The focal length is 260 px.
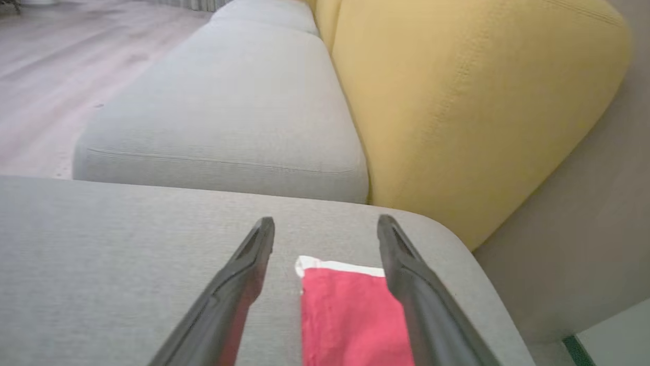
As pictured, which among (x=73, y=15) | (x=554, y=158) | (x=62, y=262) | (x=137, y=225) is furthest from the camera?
(x=73, y=15)

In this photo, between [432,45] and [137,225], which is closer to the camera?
[137,225]

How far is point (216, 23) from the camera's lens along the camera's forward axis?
43.21 inches

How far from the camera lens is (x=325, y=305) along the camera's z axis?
0.184 metres

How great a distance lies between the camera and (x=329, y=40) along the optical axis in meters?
1.391

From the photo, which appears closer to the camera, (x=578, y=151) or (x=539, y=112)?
(x=539, y=112)

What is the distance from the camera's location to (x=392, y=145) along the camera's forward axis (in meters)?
0.507

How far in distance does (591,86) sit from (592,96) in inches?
0.82

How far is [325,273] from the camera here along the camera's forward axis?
0.207 m

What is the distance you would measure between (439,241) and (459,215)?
0.194 m

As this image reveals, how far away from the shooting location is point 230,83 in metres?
0.623

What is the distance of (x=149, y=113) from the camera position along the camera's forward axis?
483 mm

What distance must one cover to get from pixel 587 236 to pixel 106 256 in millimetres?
686

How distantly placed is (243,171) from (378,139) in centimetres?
28.9

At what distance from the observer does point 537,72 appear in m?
0.354

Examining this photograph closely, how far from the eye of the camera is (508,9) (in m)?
0.331

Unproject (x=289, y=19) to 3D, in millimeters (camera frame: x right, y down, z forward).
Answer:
(-191, -880, 1440)

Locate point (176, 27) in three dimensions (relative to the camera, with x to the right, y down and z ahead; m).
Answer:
(-1.273, -1.326, 2.244)

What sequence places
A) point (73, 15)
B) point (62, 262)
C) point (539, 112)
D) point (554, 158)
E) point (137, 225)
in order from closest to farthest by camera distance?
point (62, 262)
point (137, 225)
point (539, 112)
point (554, 158)
point (73, 15)

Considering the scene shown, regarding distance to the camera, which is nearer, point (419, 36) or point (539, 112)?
point (539, 112)

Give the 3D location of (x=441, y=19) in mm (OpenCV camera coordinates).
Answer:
(178, -250, 409)

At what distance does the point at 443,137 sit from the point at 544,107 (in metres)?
0.146

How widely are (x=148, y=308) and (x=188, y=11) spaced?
346.3 centimetres
